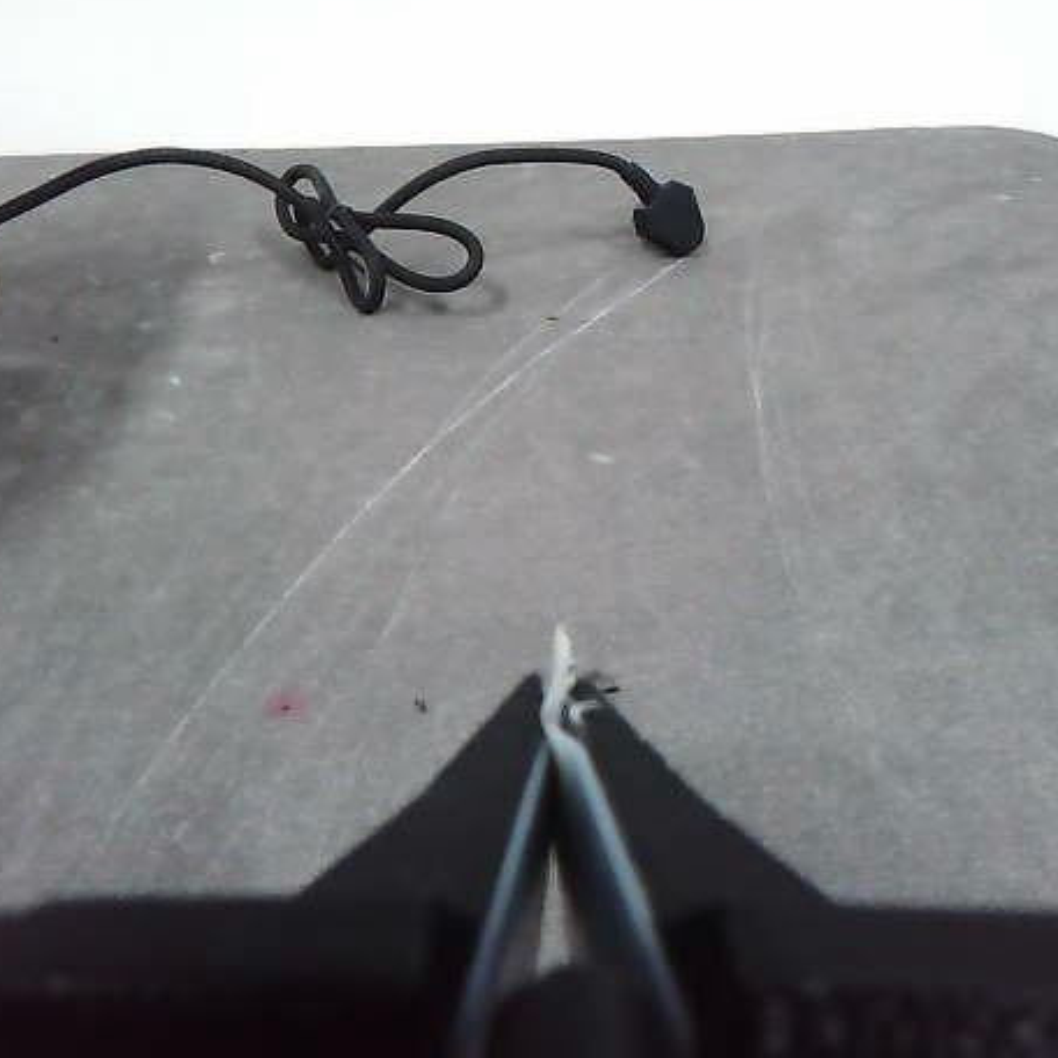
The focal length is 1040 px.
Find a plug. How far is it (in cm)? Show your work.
Pixel: (671, 223)
Edge pixels: (655, 190), (686, 252)
Size in the image = √((686 − 655)² + (252 − 190)²) = 69 px
Actual size ≈ 3.5 cm
Distance = focal length × actual size ÷ size in the image = 1040 × 3.5 ÷ 69 = 52.8 cm
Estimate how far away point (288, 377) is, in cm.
43.9
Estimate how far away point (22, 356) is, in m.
0.454
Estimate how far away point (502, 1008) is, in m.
0.089
